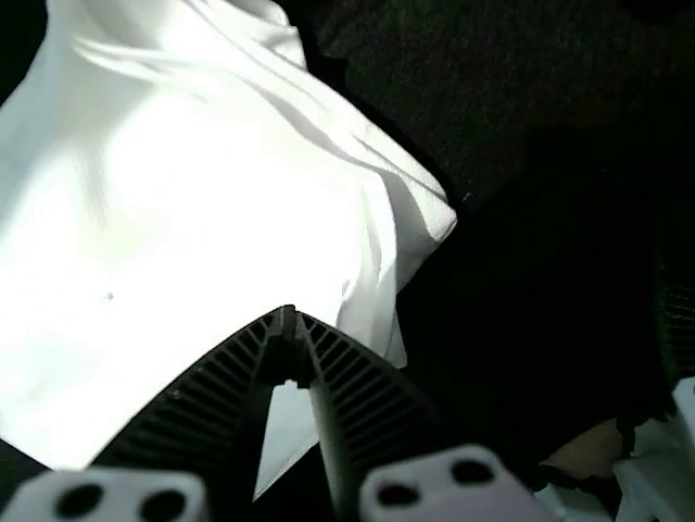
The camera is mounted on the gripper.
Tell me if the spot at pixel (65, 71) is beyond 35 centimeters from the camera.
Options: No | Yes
No
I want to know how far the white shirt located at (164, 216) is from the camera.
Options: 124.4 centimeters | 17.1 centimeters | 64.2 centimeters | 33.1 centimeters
17.1 centimeters
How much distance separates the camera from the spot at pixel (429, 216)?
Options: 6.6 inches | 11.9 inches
6.6 inches
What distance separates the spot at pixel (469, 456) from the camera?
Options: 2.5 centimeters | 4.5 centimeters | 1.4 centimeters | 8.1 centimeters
8.1 centimeters
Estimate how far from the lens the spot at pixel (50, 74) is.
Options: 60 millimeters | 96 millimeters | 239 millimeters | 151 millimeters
151 millimeters
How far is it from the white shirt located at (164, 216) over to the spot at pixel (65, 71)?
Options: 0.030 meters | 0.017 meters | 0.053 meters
0.053 meters
